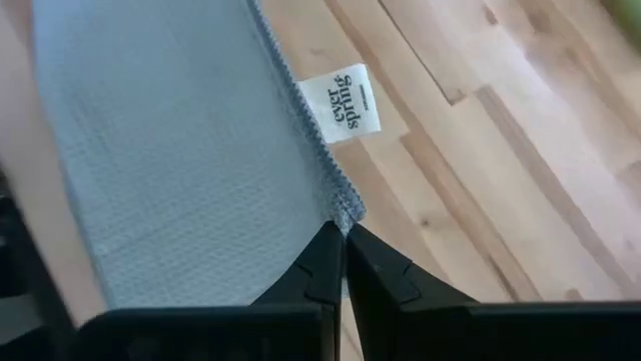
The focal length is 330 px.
What's the range from the camera to point (23, 299)? Answer in a sentence. Point (23, 299) sits about 262 millimetres away.
Find out if point (443, 66) is farther than 170 millimetres from the camera
Answer yes or no. yes
Where in the image do you see the white label, and how far from the camera (in millimeters)? (341, 100), 290 millimetres
